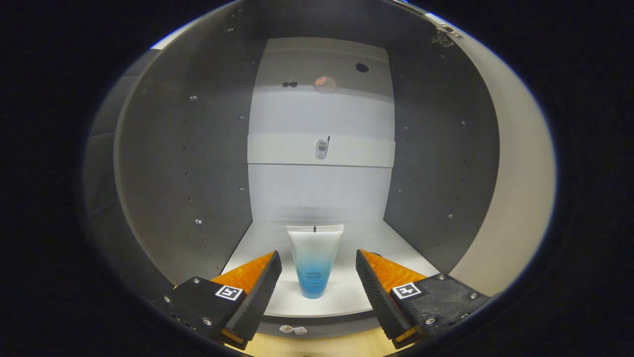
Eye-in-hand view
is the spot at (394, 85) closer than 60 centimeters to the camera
Yep.
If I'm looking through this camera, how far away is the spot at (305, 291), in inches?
6 inches from the camera.
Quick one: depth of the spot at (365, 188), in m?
Depth: 0.38 meters.
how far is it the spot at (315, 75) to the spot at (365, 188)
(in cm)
I'd say 34 centimeters.
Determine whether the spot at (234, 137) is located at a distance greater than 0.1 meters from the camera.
Yep.
